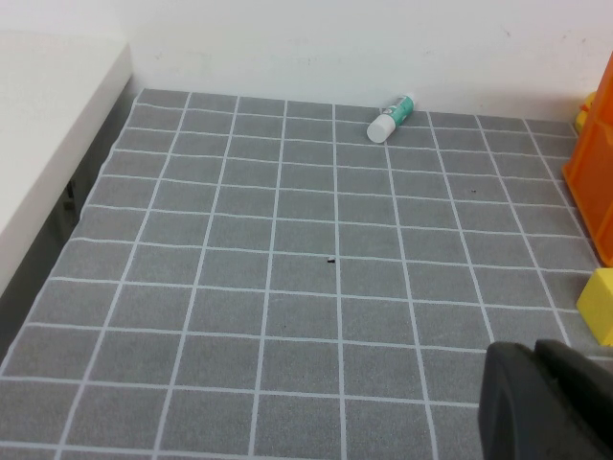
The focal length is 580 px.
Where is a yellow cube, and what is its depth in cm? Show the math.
Position in the image: (595, 304)
Endpoints: (594, 272), (594, 335)
Span in pixels = 335 - 272 = 63 px
Real span ≈ 4.0 cm
Distance from the camera = focal length × real span / span in pixels = 580 × 4.0 / 63 = 36.8 cm
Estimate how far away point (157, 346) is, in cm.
33.0
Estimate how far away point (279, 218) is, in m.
0.427
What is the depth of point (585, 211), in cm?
45.8
